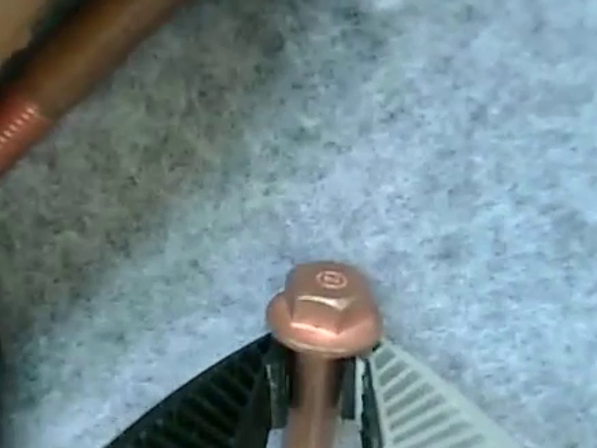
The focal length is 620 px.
Q: Farther one, the spot at (211,417) or the spot at (88,407)?
A: spot at (88,407)
Q: How far from the camera would you say the copper bolt located at (315,397) is, in m? Digits only.
A: 0.112
Q: distance from camera to the spot at (29,243), in m? Digits only.
A: 0.115
Q: I'd like the distance from the camera to the spot at (453,187). Measure in m. Digits only.
A: 0.104
Q: Looking at this photo, what's the depth of the spot at (377,411), in m? Digits only.
A: 0.097
Q: Estimate how far the copper bolt located at (315,397) lies from the spot at (29,243) in the physical scene. Measure in m. Digits only.
A: 0.059
Q: distance from camera to the spot at (234,167), in m? Digits only.
A: 0.107
